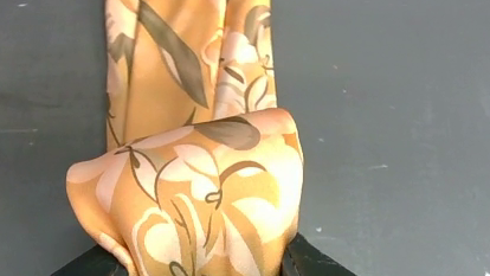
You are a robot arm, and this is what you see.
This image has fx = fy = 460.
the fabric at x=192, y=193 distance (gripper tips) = 2.3 in
